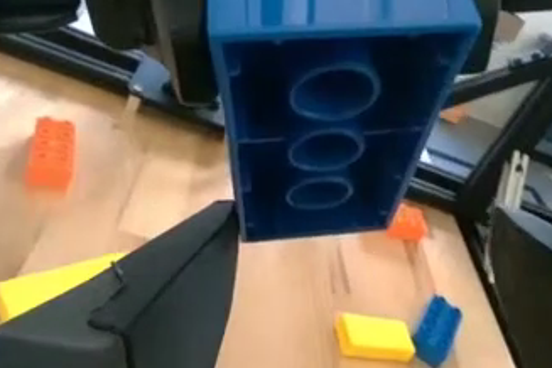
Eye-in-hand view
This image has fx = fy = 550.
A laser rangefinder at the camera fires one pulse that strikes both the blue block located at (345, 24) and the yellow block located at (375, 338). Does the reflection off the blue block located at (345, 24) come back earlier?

yes

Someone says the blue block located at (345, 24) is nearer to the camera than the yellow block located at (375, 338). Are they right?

yes

